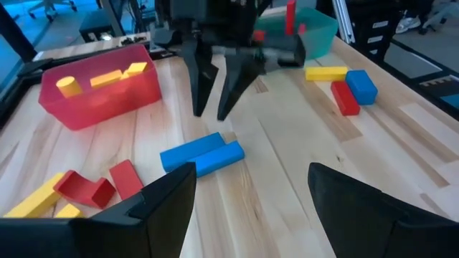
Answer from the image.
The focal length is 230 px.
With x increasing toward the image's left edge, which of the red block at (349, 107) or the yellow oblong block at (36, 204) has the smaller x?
the red block
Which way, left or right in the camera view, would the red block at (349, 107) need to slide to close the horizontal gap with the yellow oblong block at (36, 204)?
left
